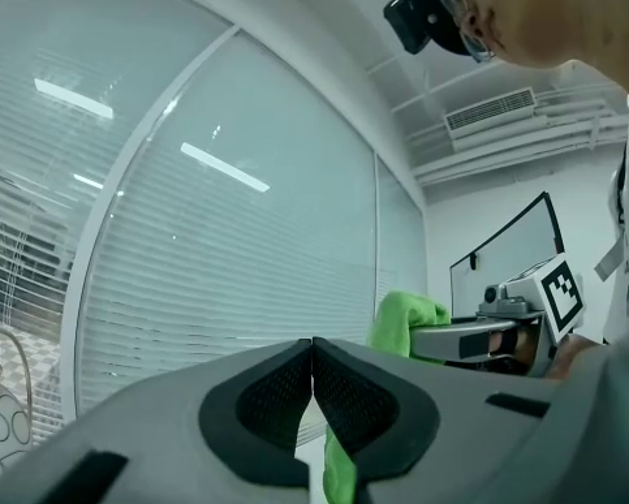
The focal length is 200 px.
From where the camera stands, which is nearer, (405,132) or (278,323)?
(278,323)

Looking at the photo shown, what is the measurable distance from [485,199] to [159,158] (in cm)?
261.3

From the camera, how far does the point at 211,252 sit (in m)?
0.46

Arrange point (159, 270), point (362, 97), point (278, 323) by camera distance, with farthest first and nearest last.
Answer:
1. point (362, 97)
2. point (278, 323)
3. point (159, 270)

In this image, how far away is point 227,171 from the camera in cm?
50.0

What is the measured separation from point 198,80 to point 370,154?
1038 mm

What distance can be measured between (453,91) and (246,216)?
2355mm

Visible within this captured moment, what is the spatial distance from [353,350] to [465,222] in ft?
7.67

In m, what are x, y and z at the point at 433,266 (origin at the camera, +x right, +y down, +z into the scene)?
(1.199, 0.153, 1.837)

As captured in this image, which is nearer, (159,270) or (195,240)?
(159,270)

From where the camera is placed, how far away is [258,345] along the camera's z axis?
0.52 meters

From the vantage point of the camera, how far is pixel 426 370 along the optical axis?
6.8 cm

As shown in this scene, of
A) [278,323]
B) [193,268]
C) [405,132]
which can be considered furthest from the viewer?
[405,132]

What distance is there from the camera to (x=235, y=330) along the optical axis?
481 millimetres

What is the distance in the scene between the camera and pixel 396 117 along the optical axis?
176.1cm

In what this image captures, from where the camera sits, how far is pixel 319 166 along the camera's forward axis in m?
0.79

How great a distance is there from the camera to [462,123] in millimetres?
1293

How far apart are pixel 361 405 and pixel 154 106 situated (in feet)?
2.21

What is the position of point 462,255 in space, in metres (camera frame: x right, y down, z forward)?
(1.469, 0.051, 1.702)

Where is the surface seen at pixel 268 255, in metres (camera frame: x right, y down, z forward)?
(-0.136, 0.012, 0.578)

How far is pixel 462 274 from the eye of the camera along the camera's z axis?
48.40 inches

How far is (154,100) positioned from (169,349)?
631 millimetres
